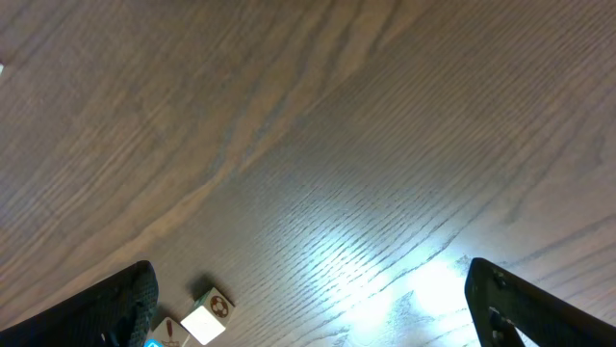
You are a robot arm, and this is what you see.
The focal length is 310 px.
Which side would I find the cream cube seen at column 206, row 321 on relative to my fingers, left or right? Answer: left
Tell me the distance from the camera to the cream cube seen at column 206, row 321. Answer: 27 centimetres
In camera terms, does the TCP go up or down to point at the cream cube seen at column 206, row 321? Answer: down
